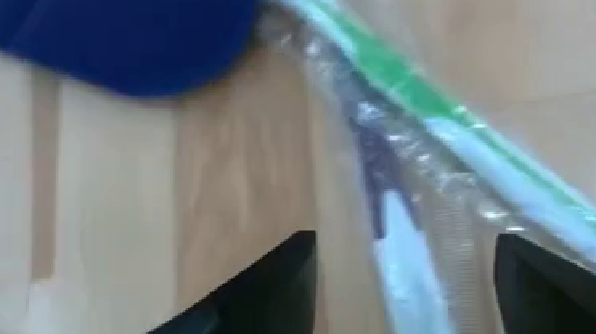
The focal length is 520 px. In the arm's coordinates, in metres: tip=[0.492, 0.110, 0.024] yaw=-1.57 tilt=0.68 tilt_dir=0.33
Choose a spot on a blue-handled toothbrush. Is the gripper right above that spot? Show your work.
Blue-handled toothbrush: at (397, 251)
Spot straight below the gripper: (427, 265)
Offset right in the image ≈ -0.007 m
Offset up in the image ≈ 0.004 m
Image right, in the arm's axes = (cos(yaw), sin(yaw)) = (cos(-1.57), sin(-1.57)) = (0.001, -1.000)
Image up, in the arm's axes = (-sin(yaw), cos(yaw)) = (1.000, 0.001)
Move = offset right * image right + offset up * image up = -0.007 * (0.001, -1.000) + 0.004 * (1.000, 0.001) = (0.004, 0.007) m
Goal = tip + move = (0.492, 0.110) + (0.004, 0.007) = (0.496, 0.117) m
Length of the move = sqrt(0.004^2 + 0.007^2) = 0.008 m
Lined up (within 0.02 m)? 0.008 < 0.02, so yes
